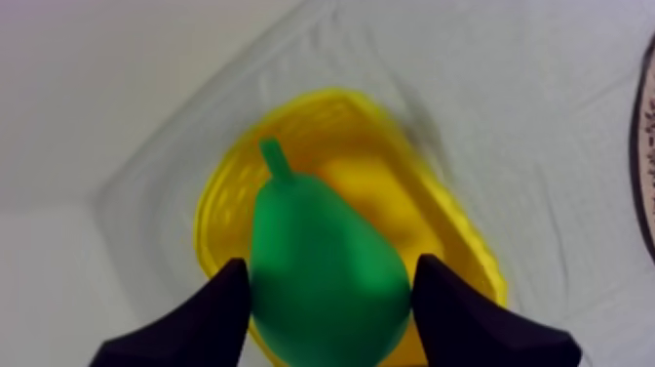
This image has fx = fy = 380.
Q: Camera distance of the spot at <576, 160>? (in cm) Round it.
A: 29
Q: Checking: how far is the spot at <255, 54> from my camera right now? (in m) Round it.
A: 0.41
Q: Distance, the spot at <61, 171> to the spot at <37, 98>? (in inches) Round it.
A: 6
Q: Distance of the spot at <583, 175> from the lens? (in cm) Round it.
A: 29
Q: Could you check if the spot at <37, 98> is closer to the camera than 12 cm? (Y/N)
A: N
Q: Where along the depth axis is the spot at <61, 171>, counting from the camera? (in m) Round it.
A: 0.42
